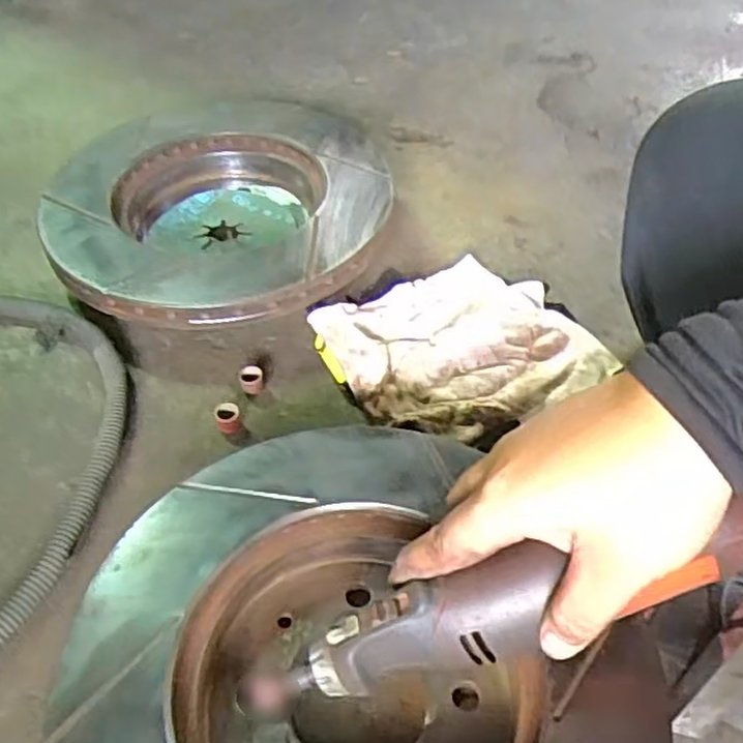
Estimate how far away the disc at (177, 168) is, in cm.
57.4
